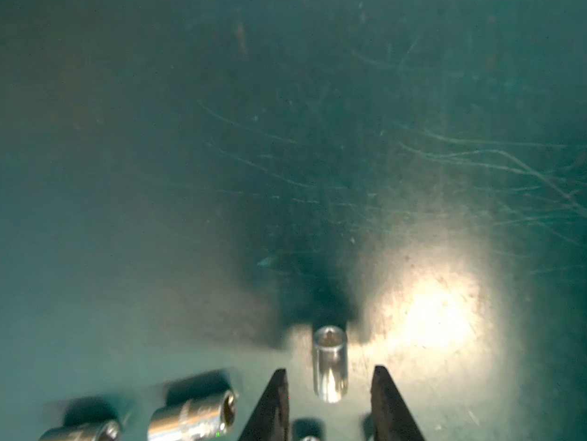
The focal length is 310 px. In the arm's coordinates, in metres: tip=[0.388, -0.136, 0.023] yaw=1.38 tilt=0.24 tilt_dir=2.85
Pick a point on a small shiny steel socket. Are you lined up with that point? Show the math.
Small shiny steel socket: at (330, 364)
Where the gripper would land: (332, 348)
Gap right in the image ≈ -0.001 m
Gap up in the image ≈ -0.004 m
Image right, in the arm's axes = (cos(yaw), sin(yaw)) = (cos(1.38), sin(1.38)) = (0.190, 0.982)
Image up, in the arm's axes = (-sin(yaw), cos(yaw)) = (-0.982, 0.190)
Move = gap right × image right + gap up × image up = -0.001 × (0.190, 0.982) + (-0.004) × (-0.982, 0.190) = (0.004, -0.002) m
New position = tip + move = (0.388, -0.136) + (0.004, -0.002) = (0.392, -0.138) m
Distance to move = √(0.004² + (-0.002)²) = 0.004 m
Lined up (within 0.02 m)? 0.004 < 0.02, so yes
